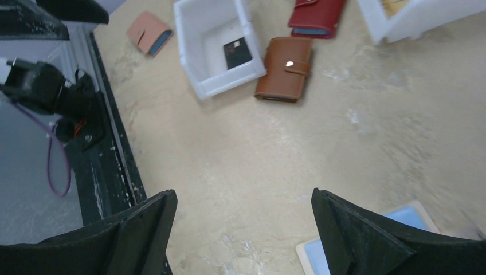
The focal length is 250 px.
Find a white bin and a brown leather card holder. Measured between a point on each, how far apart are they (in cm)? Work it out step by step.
White bin: pixel (213, 21), depth ≈ 48.4 cm
Brown leather card holder: pixel (289, 50), depth ≈ 39.4 cm
Gap across the image ≈ 16.0 cm
Depth gap = 48.4 − 39.4 = 9.0 cm
Straight-line distance = √(gap across the image² + depth gap²) = √(16.0² + 9.0²) = 18.4 cm
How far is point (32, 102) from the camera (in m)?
0.445
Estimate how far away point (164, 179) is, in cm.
44.0
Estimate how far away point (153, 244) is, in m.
0.108
